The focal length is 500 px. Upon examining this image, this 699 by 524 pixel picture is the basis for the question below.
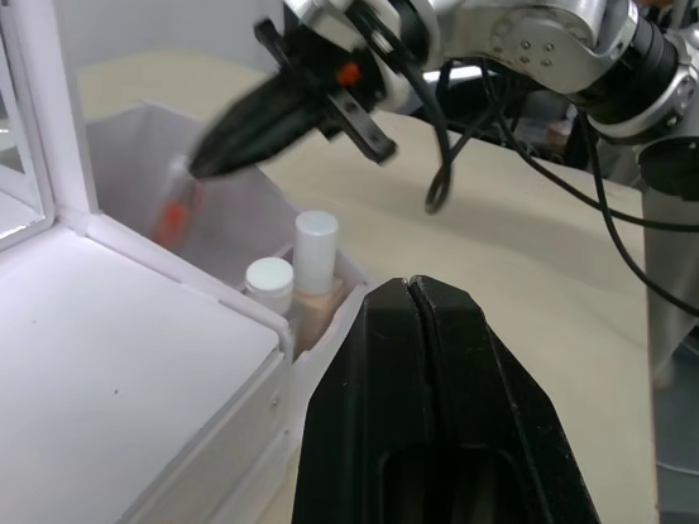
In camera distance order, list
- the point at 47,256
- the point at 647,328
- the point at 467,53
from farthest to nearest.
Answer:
the point at 647,328 > the point at 467,53 > the point at 47,256

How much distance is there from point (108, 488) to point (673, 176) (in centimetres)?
34.4

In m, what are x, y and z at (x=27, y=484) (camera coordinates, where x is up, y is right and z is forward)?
(-0.064, -0.093, 0.146)

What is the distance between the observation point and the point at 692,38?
0.974 ft

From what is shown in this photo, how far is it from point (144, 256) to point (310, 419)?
18.1 centimetres

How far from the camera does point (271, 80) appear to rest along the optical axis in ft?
0.872

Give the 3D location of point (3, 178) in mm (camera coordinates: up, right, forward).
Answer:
(36, -151, 219)

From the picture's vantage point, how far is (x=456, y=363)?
0.218 ft

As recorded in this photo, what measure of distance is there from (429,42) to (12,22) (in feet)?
0.622

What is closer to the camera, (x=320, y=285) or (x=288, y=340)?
(x=288, y=340)

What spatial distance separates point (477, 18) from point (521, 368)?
0.246 m

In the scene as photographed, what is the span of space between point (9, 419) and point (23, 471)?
21 millimetres

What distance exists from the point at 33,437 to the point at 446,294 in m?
0.145

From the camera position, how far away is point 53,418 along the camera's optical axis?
0.535ft

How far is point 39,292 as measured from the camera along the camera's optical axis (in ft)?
0.669

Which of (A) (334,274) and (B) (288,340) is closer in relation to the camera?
(B) (288,340)

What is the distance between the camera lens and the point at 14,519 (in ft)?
0.452

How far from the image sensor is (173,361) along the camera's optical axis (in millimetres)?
187

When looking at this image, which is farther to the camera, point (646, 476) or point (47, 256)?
point (646, 476)

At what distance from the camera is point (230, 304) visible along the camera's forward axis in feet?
0.698

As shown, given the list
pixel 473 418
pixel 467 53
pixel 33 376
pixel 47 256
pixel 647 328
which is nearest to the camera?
pixel 473 418

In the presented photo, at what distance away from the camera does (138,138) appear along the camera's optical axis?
314 mm

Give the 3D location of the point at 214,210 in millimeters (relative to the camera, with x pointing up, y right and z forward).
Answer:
(34, -89, 329)
